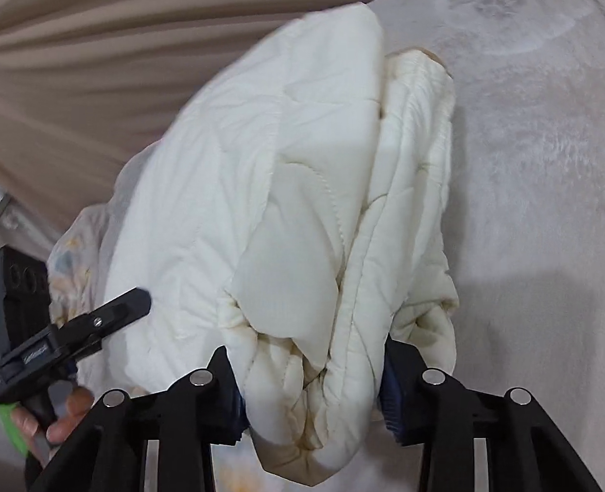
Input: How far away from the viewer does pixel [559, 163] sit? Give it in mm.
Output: Depth: 140 mm.
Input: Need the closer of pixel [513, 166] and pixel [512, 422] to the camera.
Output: Should be pixel [512, 422].
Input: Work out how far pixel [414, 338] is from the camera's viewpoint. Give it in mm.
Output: 113 mm, roughly.
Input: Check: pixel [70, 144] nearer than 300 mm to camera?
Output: no
